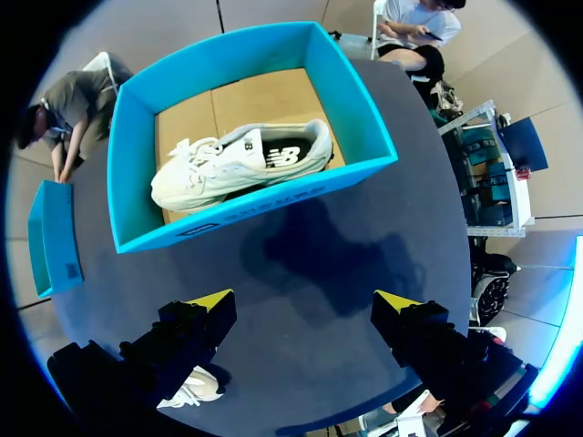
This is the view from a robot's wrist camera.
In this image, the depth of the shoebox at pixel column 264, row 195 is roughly 180 millimetres.
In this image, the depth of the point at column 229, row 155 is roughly 213 millimetres.
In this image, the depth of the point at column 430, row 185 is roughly 369 millimetres.
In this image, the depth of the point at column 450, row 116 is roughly 1085 millimetres.
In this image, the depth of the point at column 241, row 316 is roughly 308 millimetres.
